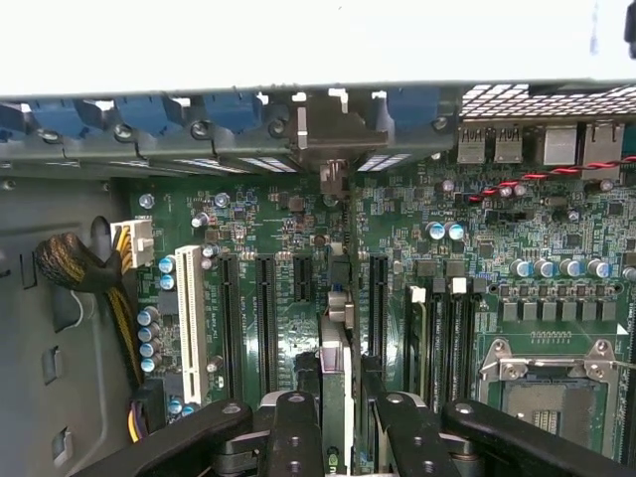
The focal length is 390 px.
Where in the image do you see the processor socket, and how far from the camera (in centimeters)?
(555, 394), 21.5 centimeters

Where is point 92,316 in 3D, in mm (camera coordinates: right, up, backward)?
(-109, -36, -189)

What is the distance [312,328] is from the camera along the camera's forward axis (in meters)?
0.218

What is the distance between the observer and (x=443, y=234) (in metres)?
0.205

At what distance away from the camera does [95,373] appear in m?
0.193

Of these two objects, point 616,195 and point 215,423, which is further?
point 616,195

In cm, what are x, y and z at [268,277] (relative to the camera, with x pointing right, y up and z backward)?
(-2.6, -1.9, -21.4)

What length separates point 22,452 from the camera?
0.489ft

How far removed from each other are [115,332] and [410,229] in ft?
0.554

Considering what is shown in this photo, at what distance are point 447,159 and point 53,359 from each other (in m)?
0.206

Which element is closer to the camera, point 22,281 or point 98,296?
point 22,281

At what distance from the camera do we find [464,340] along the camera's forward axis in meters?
0.214

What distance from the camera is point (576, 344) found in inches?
8.38

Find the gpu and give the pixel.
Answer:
(339, 311)

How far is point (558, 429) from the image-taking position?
0.218 meters

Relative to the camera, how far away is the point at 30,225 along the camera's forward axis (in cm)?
15.2

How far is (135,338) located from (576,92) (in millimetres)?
223

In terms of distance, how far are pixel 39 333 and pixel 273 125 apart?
13.5cm

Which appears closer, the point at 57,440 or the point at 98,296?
the point at 57,440
